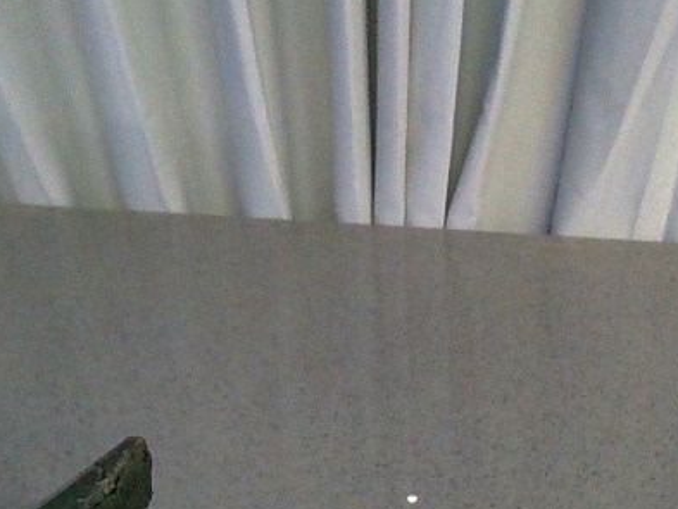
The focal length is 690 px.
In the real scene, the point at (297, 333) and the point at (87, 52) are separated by 0.37 metres, point to point.
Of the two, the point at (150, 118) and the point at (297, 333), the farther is the point at (150, 118).
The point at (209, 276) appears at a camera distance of 0.63 metres.
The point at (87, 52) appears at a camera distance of 0.70 metres.
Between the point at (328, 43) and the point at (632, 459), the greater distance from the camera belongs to the point at (328, 43).
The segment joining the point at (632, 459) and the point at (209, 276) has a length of 0.39 metres.
